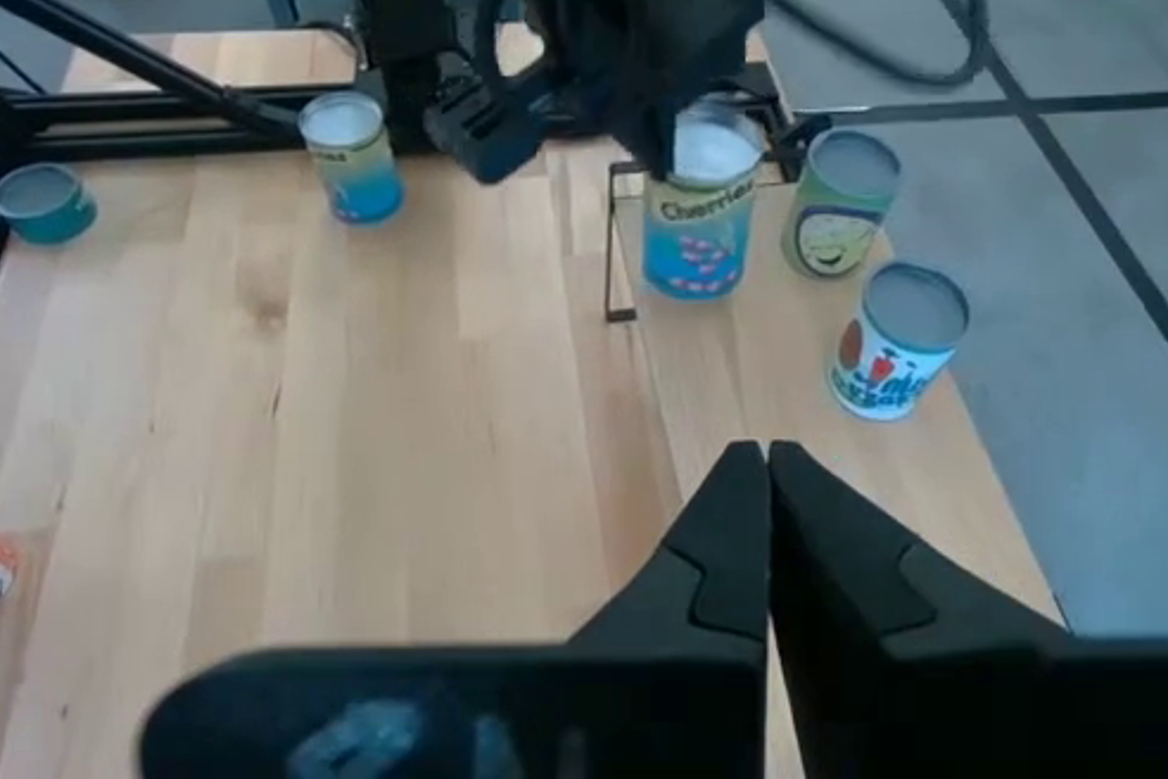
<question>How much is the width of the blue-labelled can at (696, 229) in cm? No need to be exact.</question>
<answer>The blue-labelled can at (696, 229) is approximately 6 cm in width.</answer>
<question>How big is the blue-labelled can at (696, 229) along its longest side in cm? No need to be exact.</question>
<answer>Along its longest axis, the blue-labelled can at (696, 229) measures 13 cm.</answer>
